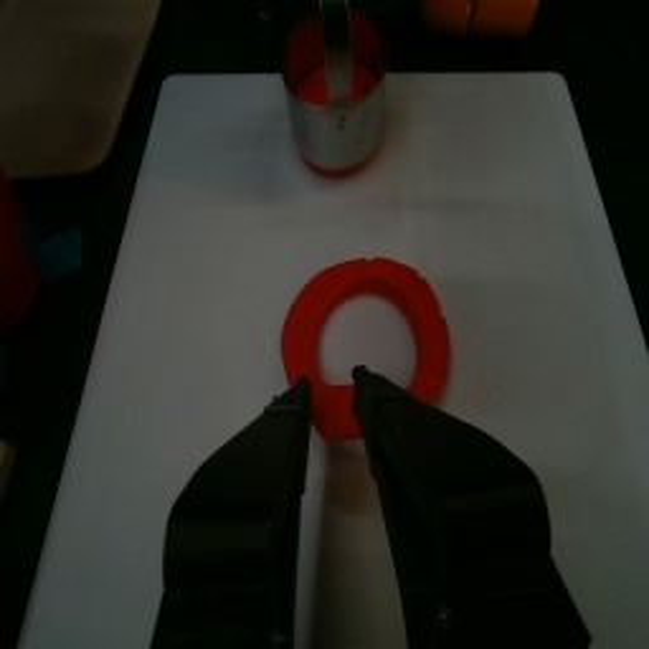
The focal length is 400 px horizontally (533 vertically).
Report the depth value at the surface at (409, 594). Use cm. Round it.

10 centimetres.

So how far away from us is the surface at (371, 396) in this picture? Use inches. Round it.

5 inches.

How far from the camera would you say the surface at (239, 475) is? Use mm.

83 millimetres.

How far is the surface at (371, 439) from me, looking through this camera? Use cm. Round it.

12 centimetres.

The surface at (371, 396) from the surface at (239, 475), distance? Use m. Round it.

0.05 metres.

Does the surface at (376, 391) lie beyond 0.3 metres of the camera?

No.

